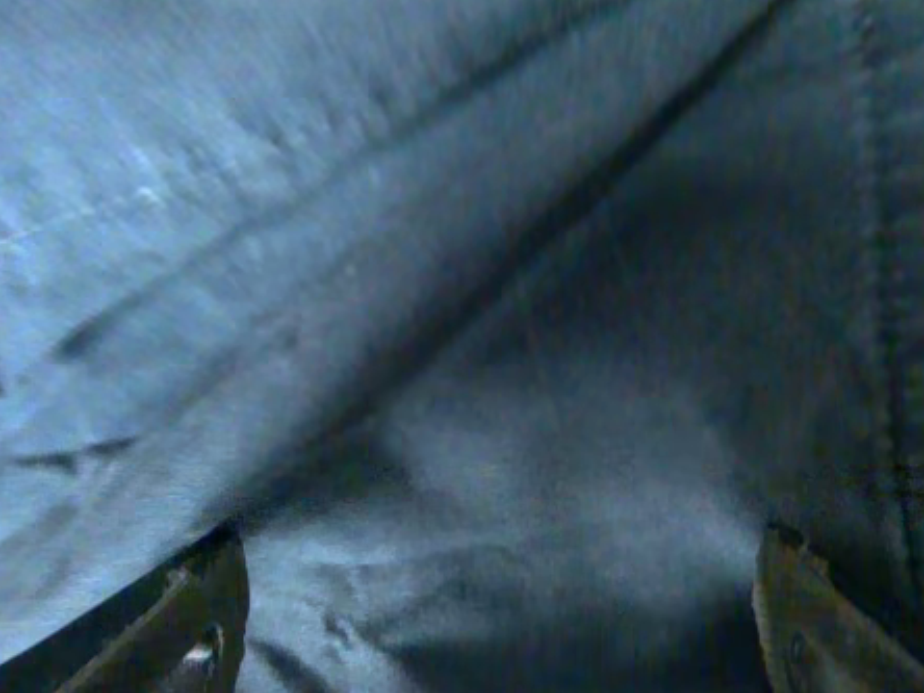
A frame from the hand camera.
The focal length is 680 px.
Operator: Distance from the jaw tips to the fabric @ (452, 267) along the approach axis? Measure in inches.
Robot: 1.7 in
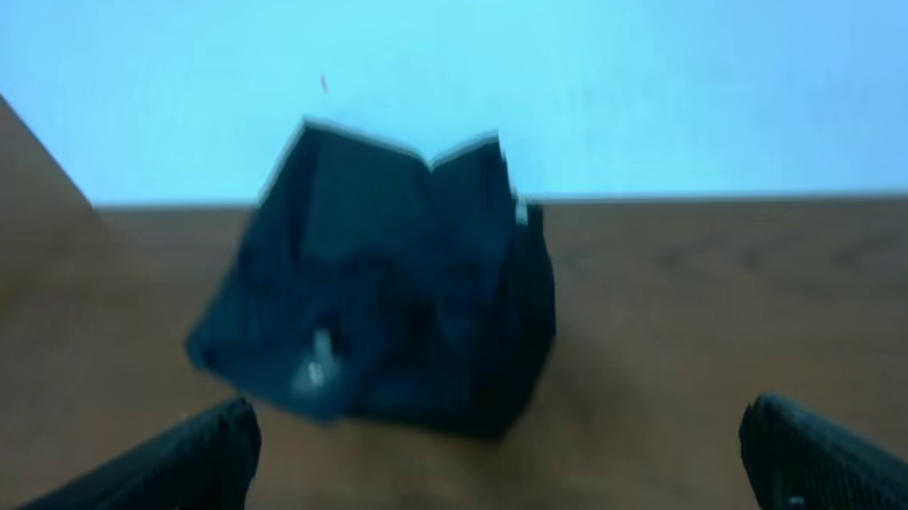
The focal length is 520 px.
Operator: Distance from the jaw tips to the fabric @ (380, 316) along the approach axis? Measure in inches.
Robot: 11.1 in
